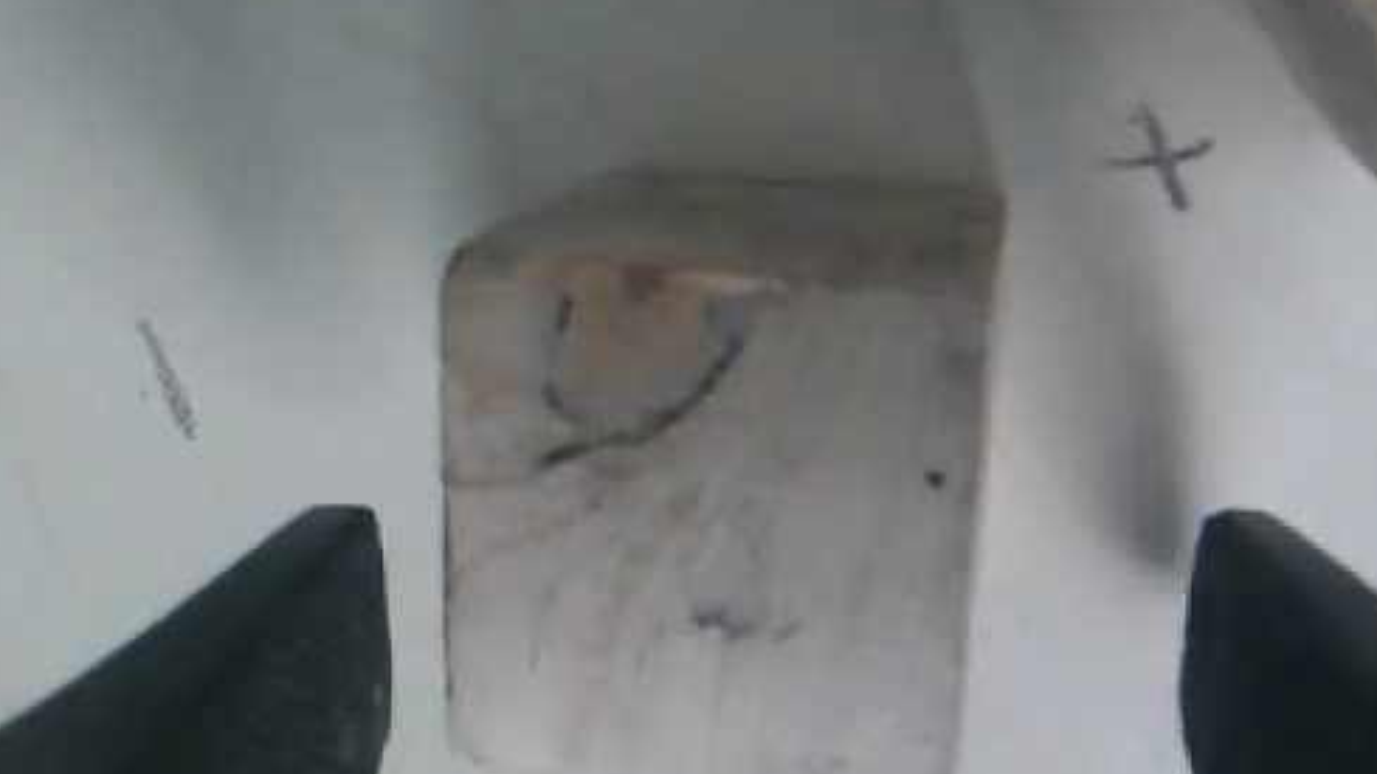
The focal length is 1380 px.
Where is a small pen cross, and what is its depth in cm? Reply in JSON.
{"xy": [1164, 159], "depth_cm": 12.5}
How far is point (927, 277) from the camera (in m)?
0.099
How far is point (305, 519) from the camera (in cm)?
11.3
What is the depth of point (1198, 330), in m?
0.128
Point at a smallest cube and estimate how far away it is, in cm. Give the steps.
Location: (713, 508)
Edges: (443, 463), (974, 509)
Apparent span = √((974 - 443)² + (509 - 463)²) = 533 px
True span ≈ 3.9 cm
Distance = focal length × true span / apparent span = 1380 × 3.9 / 533 = 10.1 cm
